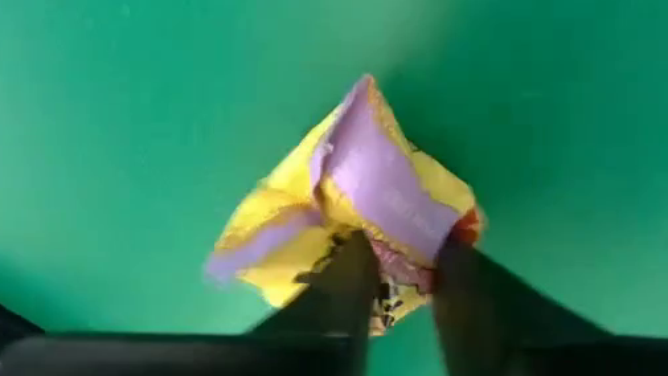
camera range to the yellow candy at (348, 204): 90 millimetres.
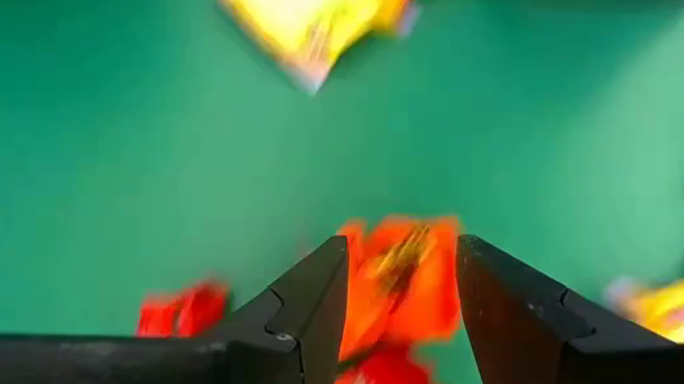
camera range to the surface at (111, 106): 178 millimetres.
